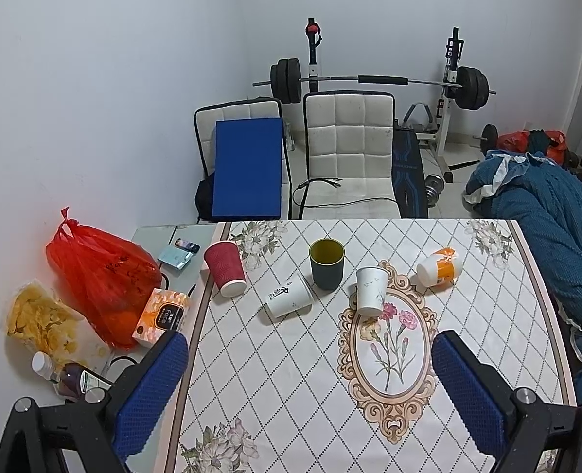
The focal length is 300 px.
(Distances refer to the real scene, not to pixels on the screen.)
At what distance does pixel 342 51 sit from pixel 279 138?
48.61 inches

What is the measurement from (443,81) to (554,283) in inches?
61.34

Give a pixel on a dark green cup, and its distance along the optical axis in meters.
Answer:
(326,262), 0.625 meters

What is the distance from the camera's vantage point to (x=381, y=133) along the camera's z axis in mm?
1212

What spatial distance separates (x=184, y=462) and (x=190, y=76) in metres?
1.36

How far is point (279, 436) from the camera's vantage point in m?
0.44

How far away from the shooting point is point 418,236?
715 millimetres

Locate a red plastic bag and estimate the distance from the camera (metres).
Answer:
(98, 277), 0.536 metres

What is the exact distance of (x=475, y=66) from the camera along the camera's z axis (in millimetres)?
1729

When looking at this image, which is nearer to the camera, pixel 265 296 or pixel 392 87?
pixel 265 296

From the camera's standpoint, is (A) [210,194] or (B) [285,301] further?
(A) [210,194]

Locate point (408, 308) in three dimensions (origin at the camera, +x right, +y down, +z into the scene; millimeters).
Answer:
(249, 153, 586)

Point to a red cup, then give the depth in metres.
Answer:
(224,268), 0.635 metres

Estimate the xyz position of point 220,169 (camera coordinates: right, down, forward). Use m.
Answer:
(-0.302, -0.284, 1.217)

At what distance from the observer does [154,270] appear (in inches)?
26.02

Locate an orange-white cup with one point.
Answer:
[438, 266]

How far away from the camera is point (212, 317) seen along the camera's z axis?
24.72 inches

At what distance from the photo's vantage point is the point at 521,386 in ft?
1.35

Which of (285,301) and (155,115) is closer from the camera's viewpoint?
(285,301)

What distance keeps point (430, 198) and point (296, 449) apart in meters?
1.69

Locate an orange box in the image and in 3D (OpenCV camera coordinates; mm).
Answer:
(162, 315), at (-279, 167, 583)

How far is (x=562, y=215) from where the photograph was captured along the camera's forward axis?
111.5cm

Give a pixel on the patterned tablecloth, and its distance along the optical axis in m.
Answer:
(306, 400), 0.486 m
